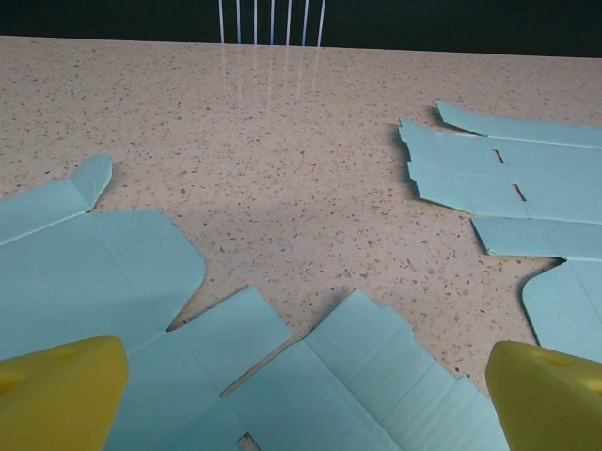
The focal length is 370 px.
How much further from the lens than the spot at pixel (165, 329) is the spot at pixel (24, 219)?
35 millimetres
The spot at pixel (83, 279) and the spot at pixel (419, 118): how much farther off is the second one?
149 millimetres
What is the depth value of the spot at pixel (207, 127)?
297 millimetres
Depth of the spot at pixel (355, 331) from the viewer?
177 millimetres
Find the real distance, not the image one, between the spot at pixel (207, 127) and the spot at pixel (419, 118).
190 millimetres
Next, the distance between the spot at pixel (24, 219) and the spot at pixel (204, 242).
104 millimetres
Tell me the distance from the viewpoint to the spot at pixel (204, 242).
216 millimetres
